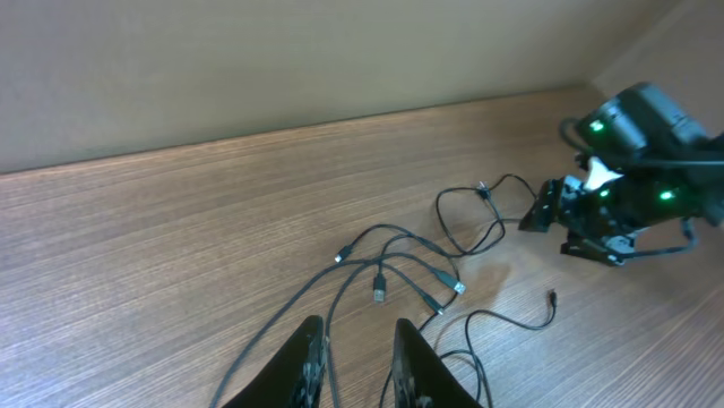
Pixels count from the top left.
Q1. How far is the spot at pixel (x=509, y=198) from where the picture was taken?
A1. roughly 620 millimeters

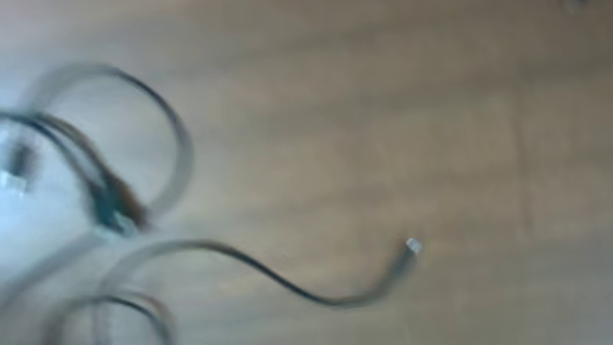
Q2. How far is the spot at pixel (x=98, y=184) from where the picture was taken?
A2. roughly 412 millimeters

